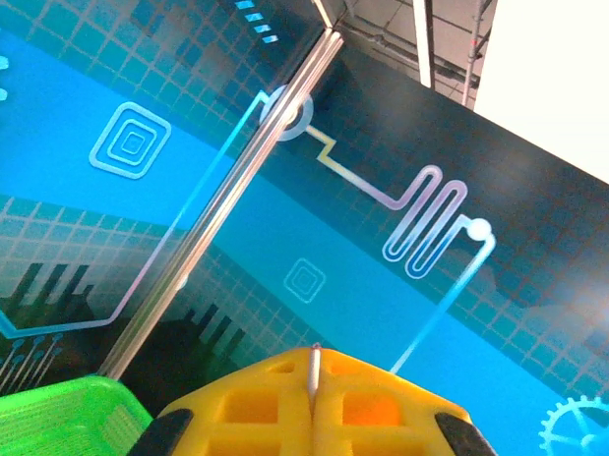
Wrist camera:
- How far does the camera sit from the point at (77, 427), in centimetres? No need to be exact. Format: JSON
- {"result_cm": 72}
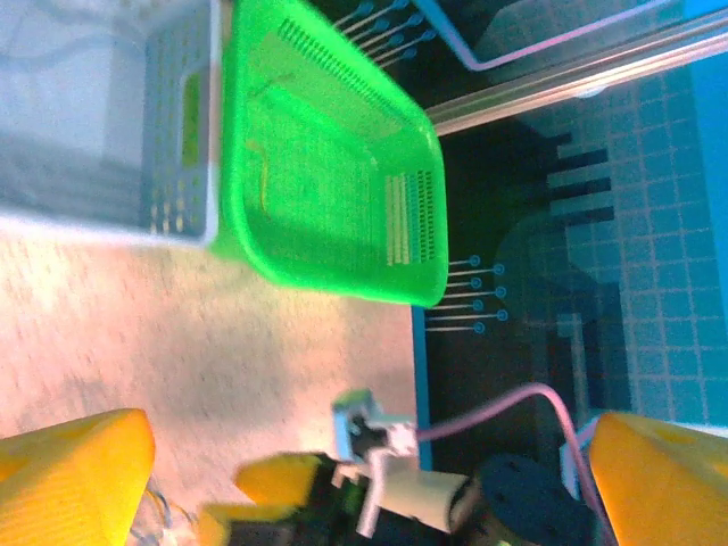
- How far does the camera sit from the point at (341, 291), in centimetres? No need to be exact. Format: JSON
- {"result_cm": 41}
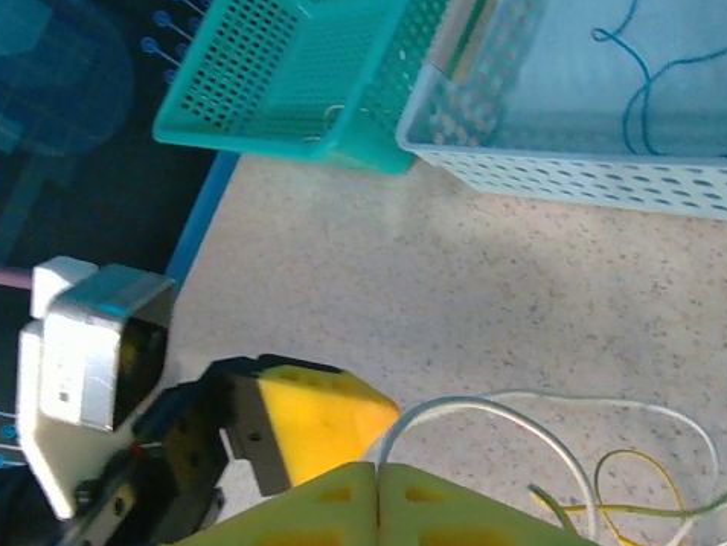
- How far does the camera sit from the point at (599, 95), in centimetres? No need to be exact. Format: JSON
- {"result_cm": 40}
